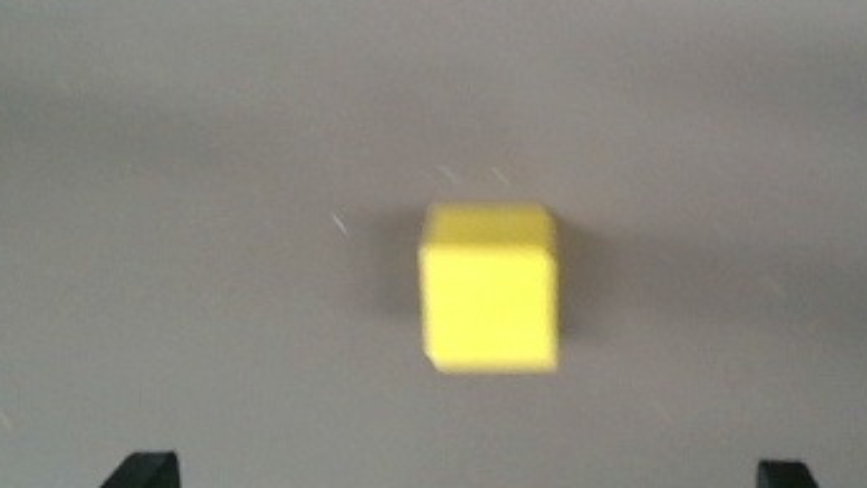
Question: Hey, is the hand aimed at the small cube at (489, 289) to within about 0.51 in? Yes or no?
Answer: no

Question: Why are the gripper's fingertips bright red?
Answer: They are not red; they are black.

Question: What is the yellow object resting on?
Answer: A grey surface.

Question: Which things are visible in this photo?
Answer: A block on a plain surface and two gripper fingertips at the bottom edge are visible.

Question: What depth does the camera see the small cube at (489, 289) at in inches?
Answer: 14.9 in

